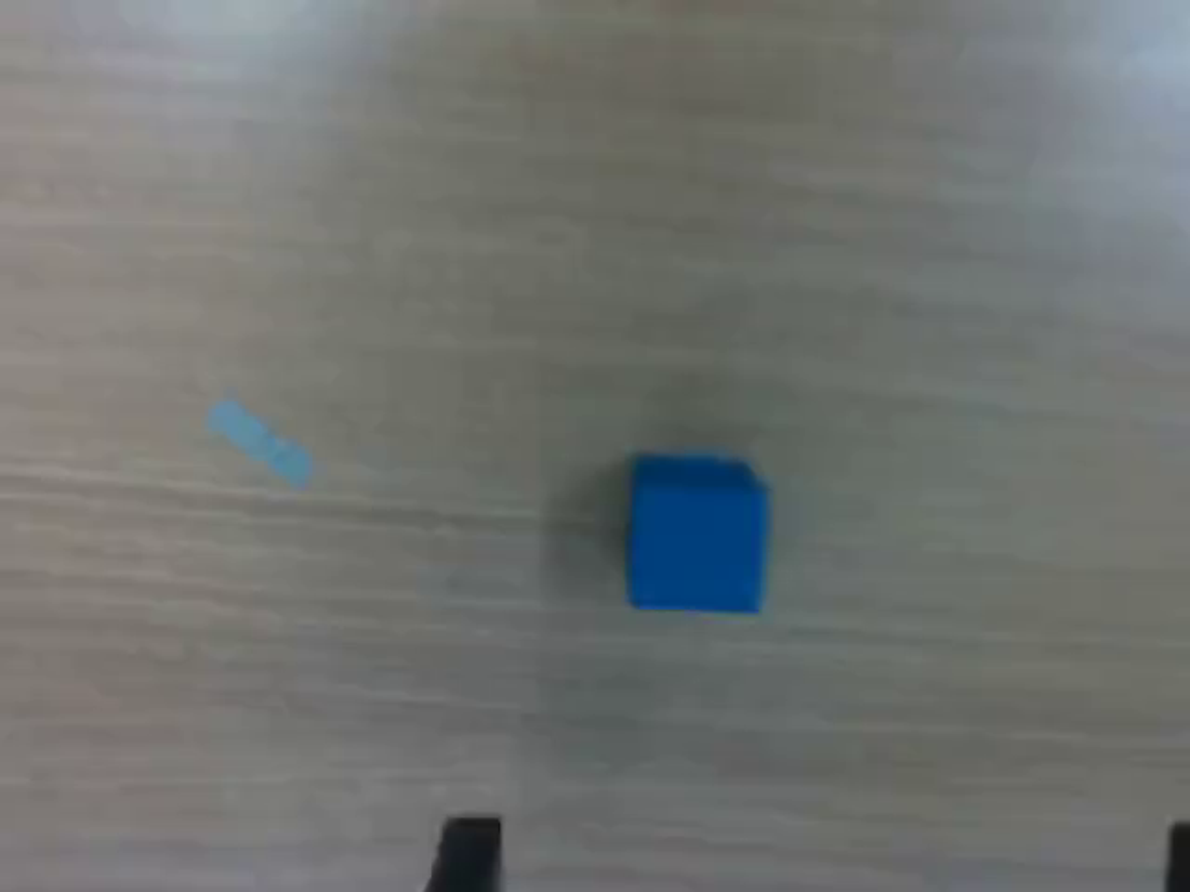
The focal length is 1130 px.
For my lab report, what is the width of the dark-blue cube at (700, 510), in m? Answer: Close to 0.026m.
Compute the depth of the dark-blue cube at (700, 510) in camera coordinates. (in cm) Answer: The camera is 21.7cm from the dark-blue cube at (700, 510).
